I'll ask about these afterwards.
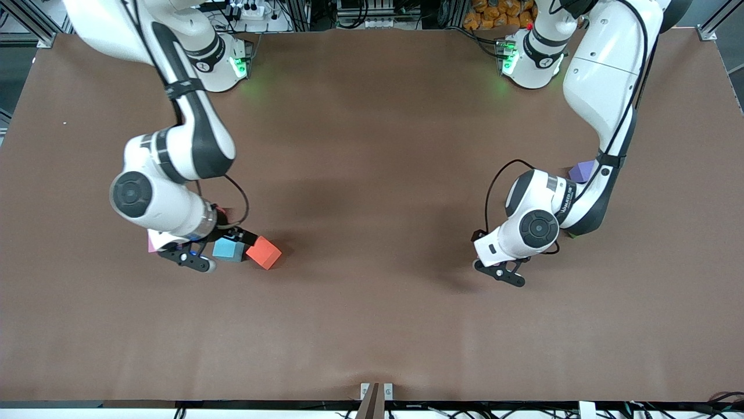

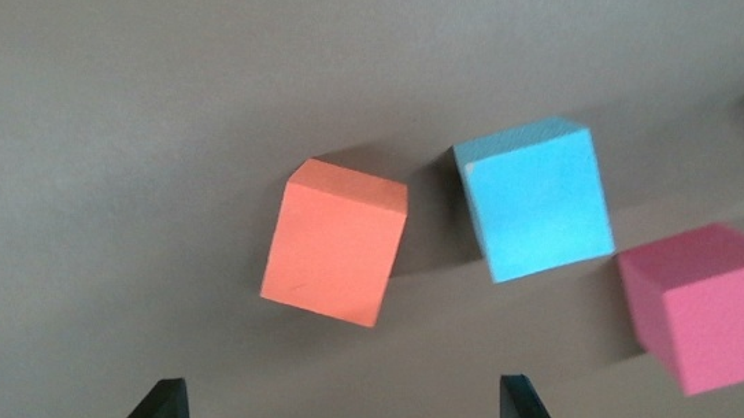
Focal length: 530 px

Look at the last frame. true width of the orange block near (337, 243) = 59 millimeters
